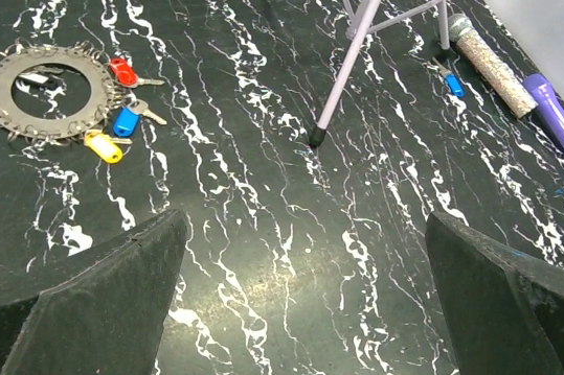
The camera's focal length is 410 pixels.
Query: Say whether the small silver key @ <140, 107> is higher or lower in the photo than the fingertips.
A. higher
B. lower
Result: A
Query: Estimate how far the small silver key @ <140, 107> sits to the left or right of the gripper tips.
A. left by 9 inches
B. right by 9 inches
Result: A
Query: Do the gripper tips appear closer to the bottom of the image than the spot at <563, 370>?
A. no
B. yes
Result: A
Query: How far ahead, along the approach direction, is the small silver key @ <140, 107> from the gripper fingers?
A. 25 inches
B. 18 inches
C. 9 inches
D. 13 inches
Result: D
